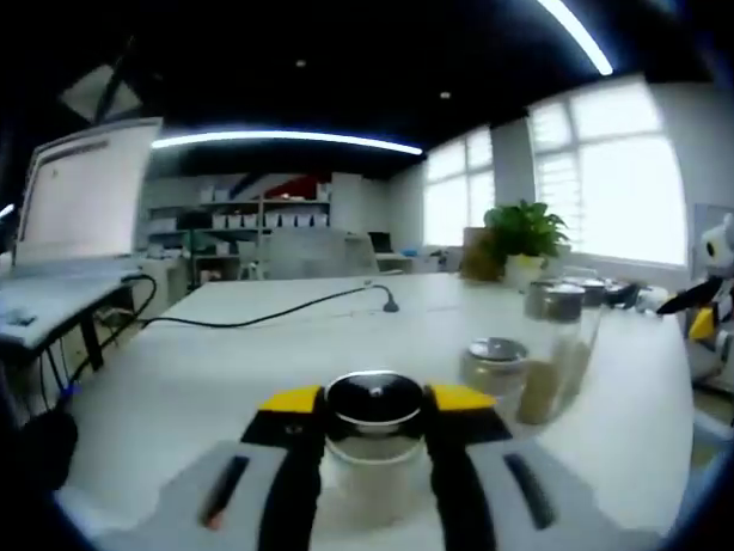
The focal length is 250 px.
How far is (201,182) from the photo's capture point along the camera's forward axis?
13.586 feet

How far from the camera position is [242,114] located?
2.801 meters

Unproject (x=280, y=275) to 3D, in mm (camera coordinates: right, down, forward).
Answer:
(-505, 0, 1395)

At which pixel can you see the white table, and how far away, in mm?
[202, 374], 239 mm

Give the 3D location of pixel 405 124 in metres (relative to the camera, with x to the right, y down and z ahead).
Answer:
(0.625, -2.504, 3.576)

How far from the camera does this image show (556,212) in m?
2.012

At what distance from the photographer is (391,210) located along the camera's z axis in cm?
575.6

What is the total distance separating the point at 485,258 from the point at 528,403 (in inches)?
36.20

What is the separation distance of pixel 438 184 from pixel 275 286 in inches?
153.92

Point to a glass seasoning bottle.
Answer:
(373,453)

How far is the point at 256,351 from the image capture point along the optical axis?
32.3 centimetres

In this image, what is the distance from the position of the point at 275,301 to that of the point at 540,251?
0.971 metres

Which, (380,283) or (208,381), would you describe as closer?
(208,381)

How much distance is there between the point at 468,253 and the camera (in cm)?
106.7

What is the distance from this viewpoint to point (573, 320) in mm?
142

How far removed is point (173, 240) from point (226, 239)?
121.3 centimetres

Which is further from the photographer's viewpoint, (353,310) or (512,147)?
(512,147)

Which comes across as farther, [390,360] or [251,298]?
[251,298]

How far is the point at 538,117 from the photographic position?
194.9 centimetres
